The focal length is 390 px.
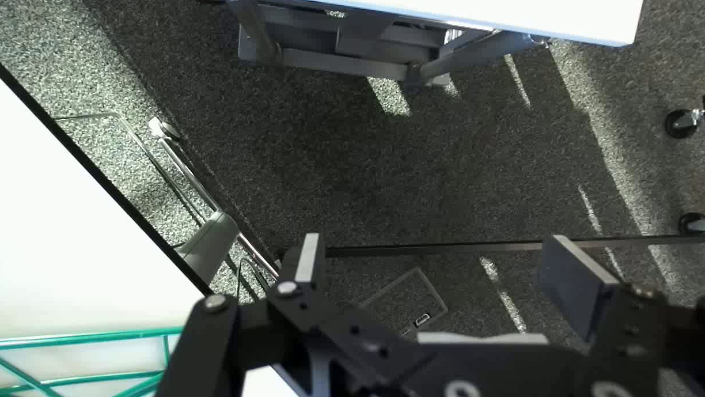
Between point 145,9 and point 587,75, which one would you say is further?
point 587,75

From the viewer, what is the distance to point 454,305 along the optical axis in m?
1.42

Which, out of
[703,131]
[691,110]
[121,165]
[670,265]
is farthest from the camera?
[670,265]

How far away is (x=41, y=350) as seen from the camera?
498mm

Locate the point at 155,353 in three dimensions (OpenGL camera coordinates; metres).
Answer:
(-0.259, -0.204, -0.518)

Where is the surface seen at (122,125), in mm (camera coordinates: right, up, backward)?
(-678, 216, -1164)

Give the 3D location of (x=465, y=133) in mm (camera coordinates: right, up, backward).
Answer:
(373, 213, -1301)

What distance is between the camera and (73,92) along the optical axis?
1.13 meters

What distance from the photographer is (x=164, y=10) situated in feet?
3.67

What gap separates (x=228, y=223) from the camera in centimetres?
107.6

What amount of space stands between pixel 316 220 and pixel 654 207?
1233 mm

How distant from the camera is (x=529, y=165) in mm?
1352

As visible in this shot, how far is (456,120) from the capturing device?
1.29 metres

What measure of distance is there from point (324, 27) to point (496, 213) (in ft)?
2.71

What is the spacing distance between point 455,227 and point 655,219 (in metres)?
0.77

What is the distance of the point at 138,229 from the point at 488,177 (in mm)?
1128

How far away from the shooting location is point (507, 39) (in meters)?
0.64

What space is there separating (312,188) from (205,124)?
1.233 ft

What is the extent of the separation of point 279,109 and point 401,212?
20.35 inches

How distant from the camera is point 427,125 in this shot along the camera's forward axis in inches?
50.33

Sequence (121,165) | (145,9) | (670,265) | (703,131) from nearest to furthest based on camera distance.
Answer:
(145,9), (121,165), (703,131), (670,265)

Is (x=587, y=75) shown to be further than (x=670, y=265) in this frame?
No

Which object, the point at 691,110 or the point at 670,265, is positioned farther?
the point at 670,265
